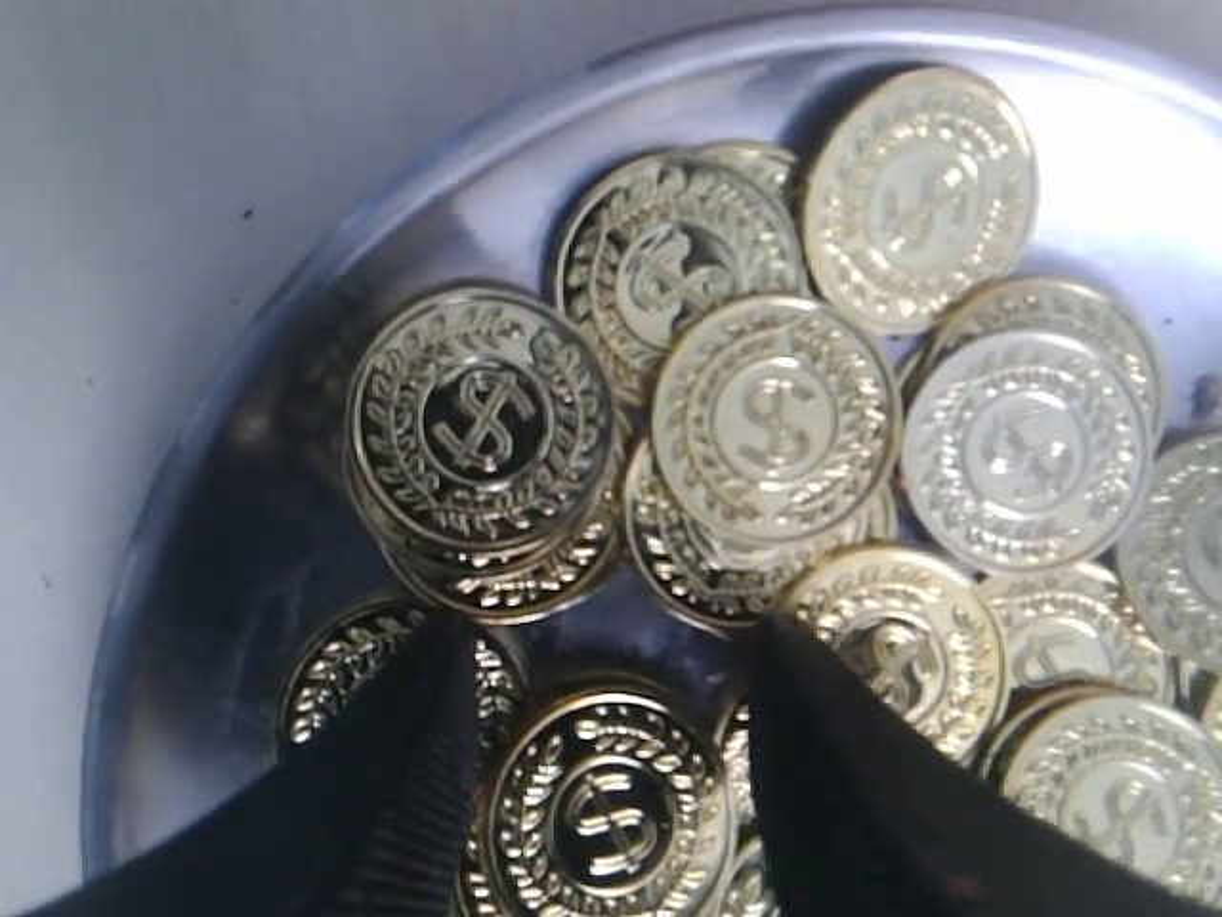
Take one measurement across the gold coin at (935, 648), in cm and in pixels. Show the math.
Real span ≈ 3.1 cm
Opposite edges: (839, 554), (999, 710)
Span in pixels = sqrt((999 - 839)^2 + (710 - 554)^2) = 223 px
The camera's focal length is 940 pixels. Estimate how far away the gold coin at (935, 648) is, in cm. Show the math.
Depth = focal length * real span / span in pixels = 940 * 3.1 / 223 = 13.1 cm
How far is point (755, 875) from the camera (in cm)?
12.7
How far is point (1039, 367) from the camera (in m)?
0.128
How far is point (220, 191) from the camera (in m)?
0.125
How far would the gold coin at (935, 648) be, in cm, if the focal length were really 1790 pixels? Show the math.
Depth = focal length * real span / span in pixels = 1790 * 3.1 / 223 = 24.9 cm
